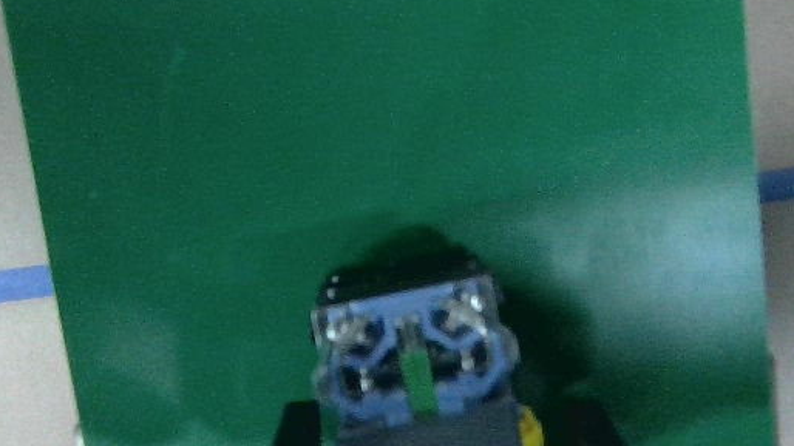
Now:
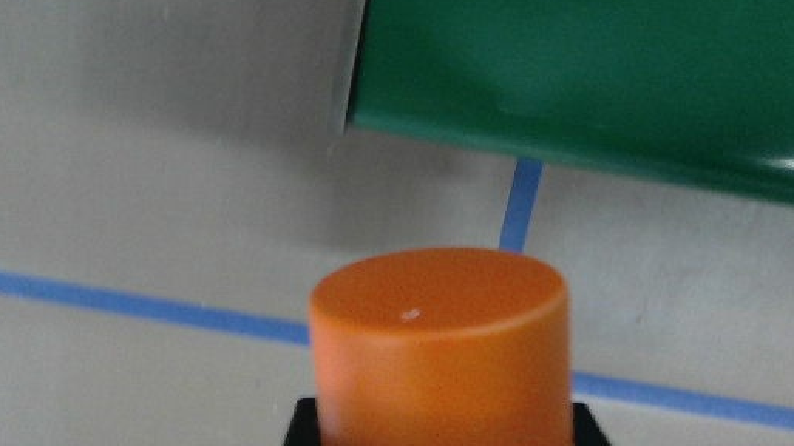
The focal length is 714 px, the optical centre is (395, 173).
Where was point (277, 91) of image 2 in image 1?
out of view
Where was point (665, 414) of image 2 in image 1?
out of view
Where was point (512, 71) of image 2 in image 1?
out of view
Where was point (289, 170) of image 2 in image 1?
out of view
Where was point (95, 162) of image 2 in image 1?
out of view
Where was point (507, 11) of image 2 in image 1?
out of view
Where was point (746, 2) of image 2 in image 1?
out of view
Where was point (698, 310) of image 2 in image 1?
out of view
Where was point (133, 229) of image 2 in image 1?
out of view
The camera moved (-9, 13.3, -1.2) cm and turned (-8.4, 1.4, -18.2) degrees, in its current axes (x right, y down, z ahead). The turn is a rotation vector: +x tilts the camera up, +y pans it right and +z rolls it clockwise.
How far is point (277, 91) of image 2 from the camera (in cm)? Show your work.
Same point in image 1: out of view, so can't triangulate
Depth by eye ≈ 26.7 cm
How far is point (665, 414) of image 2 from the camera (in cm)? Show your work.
Same point in image 1: out of view, so can't triangulate
Depth by eye ≈ 30.1 cm
